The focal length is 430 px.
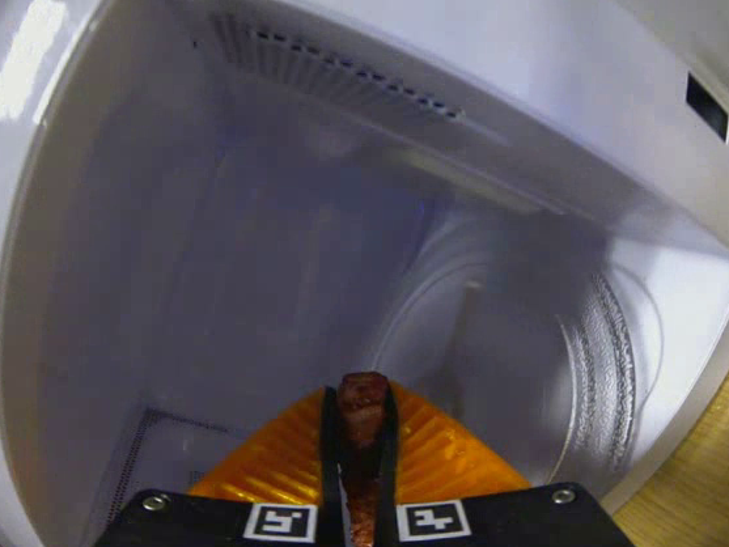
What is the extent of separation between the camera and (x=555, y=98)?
0.208ft

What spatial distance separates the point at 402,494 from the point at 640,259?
0.121 m

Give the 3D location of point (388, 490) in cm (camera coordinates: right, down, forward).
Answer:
(0.5, 5.3, 8.0)

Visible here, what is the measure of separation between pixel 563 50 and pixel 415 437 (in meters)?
0.107

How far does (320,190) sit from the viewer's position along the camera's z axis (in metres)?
0.259

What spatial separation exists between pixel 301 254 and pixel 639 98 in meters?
0.227

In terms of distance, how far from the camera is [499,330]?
0.190 m

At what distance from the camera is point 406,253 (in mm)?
284

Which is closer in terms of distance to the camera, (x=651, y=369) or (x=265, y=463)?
(x=265, y=463)

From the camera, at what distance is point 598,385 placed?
140 mm

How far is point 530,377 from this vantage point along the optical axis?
0.168 metres

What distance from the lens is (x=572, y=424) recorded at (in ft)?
0.474

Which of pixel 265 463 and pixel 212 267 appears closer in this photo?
pixel 265 463

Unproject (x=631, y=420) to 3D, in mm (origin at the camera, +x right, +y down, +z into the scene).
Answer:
(94, 64, 124)

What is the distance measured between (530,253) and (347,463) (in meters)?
0.128

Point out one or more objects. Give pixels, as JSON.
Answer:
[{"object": "glass turntable", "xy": [549, 342]}]

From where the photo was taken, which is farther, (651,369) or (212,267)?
(212,267)

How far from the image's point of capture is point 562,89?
2.48 inches
